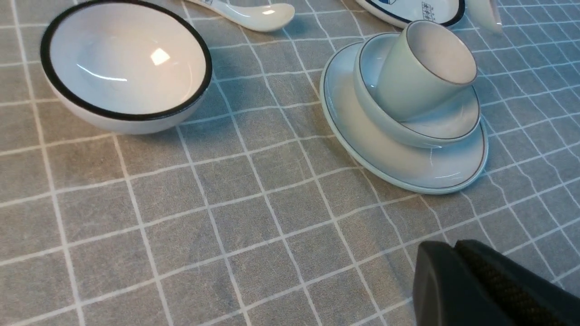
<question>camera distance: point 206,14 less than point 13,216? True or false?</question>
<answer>False.</answer>
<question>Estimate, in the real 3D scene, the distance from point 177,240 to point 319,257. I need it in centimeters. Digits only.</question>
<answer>10.7</answer>
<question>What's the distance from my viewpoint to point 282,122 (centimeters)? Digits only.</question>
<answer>36.8</answer>
